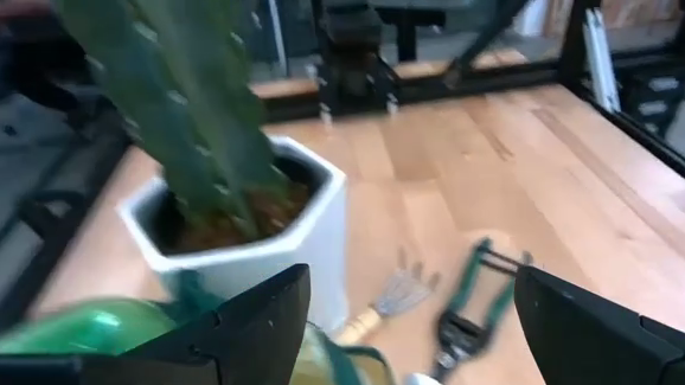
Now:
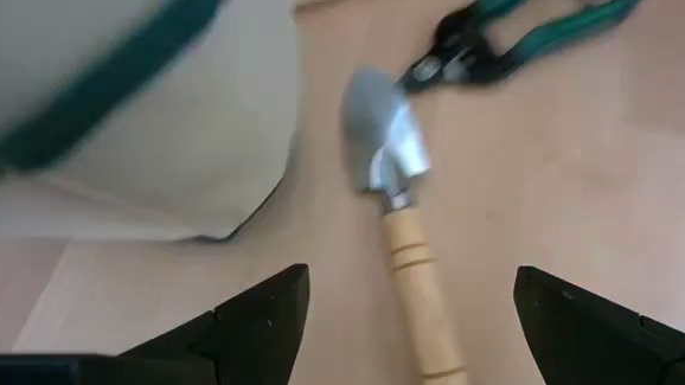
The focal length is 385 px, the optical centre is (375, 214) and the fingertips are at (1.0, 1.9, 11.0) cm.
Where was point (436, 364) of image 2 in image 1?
out of view
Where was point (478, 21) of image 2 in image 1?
[450, 316]
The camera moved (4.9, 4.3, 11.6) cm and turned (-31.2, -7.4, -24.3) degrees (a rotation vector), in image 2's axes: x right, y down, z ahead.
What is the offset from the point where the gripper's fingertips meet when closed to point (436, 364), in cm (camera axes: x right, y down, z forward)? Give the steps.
Match in image 1: out of view, so can't triangulate
Depth ≈ 15.3 cm
Right of the camera = (x − centre x) × depth ÷ focal length = (436 − 375) × 15.3 ÷ 385 = 2.4 cm
Down from the camera = (y − centre y) × depth ÷ focal length = (364 − 214) × 15.3 ÷ 385 = 6.0 cm
From the fingertips = (right, down, depth) − fingertips = (2.4, 6.0, 15.3) − (1.0, 1.9, 11.0) = (1.4, 4.1, 4.3) cm
If I closed now, would that point be between the fingertips? no
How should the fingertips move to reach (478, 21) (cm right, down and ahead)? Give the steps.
Match in image 1: (450, 316)
Lens distortion: small
With the camera's turn undone = (450, 316) rotated by (31.2, 7.4, 24.3) degrees = (496, 141)
Shift in y = 141 − 21 = 120 px
Pixels from centre = 141 − 214 = -73 px
Depth = (focal length × move down − pixels from centre × move ahead) ÷ shift = (385 × 4.3 − (-73) × 11.6) ÷ 120 = (1655.5 − (-846.8)) ÷ 120 = 2502.3 ÷ 120 = 20.9 cm
Right of the camera = (x − centre x) × depth ÷ focal length = (478 − 375) × 20.9 ÷ 385 = 5.6 cm
Down from the camera = (y − centre y) × depth ÷ focal length = (21 − 214) × 20.9 ÷ 385 = -10.5 cm
From the fingertips = (right, down, depth) − fingertips = (5.6, -10.5, 20.9) − (1.0, 1.9, 11.0) = (4.6, -12.4, 9.9) cm
If I closed now, would that point be between the fingertips? no
